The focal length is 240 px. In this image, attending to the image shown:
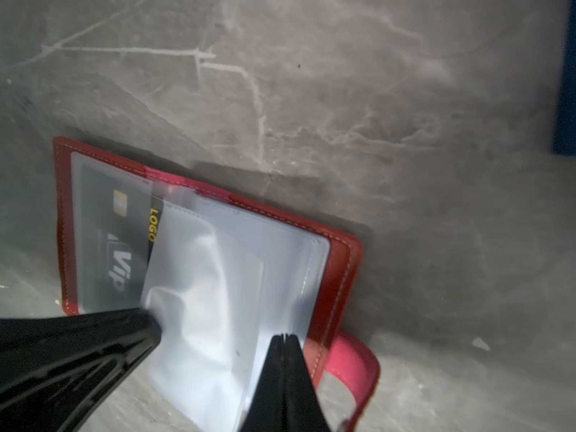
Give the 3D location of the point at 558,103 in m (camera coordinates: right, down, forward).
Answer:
(0.078, -0.031, 0.070)

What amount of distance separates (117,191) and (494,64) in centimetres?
14.9

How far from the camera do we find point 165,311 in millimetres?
111

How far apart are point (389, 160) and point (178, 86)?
0.299 feet

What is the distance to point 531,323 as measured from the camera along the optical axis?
0.086 meters

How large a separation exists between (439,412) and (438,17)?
0.452 ft

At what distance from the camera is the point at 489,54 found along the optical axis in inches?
2.82

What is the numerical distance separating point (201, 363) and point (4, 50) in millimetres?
186

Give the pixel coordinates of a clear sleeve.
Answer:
[206, 284]

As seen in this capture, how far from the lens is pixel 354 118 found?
86 millimetres

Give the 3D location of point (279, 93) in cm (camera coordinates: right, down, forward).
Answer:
(-0.3, -4.4, 9.1)

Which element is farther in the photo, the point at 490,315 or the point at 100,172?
the point at 100,172

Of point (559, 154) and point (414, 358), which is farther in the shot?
point (414, 358)

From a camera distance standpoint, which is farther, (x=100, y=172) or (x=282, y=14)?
(x=100, y=172)

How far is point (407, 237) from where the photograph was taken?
0.298 feet

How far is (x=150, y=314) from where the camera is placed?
11.2 centimetres

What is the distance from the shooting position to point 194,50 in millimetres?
96

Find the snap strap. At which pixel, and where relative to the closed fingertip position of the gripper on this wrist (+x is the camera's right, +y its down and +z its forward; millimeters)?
(355,359), offset (30, 7, 4)

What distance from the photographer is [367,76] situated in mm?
82

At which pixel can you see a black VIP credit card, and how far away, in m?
(116,239), 0.117 m
